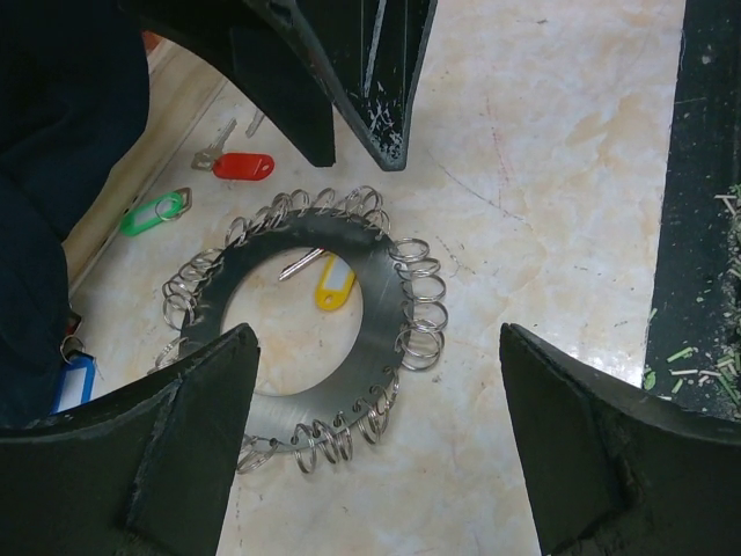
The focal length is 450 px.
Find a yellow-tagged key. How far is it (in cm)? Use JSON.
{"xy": [334, 282], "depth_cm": 25.4}
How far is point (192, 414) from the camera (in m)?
0.098
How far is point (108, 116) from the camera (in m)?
0.277
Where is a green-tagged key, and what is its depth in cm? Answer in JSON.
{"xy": [151, 213], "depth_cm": 32.1}
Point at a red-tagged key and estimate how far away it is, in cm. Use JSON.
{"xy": [243, 166], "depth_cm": 31.9}
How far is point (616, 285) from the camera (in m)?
0.214
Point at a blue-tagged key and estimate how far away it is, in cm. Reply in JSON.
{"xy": [72, 382], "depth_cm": 26.7}
